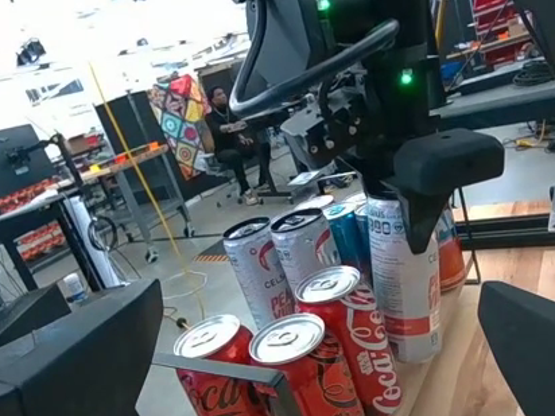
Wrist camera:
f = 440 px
(1) Left/right offset of the red can at (229, 405) with respect to the end effector (inches)? Return JSON. Positive means right.
Solution: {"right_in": -1.9}
(2) Would the gripper have to move left or right to meet the tall white can at (406, 278)? Return JSON.
Solution: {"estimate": "right"}
(3) Figure out whether the tall silver can at (249, 249) lies left or right of the hand. Return JSON.
Solution: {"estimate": "left"}
(4) how far do I still have to push forward to be even with the tall white can at (406, 278)
Answer in inches. Return JSON.
Solution: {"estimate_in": 9.0}
(5) Compute the up-down displacement of the red can at (229, 405) from the gripper's pointing axis in the gripper's frame. Answer in inches. Return JSON. Positive means up.
Solution: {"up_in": -7.0}
(6) Looking down the gripper's axis, how far ahead of the tips is the tall silver can at (249, 249) (inches)? Return JSON.
Solution: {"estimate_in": 12.0}
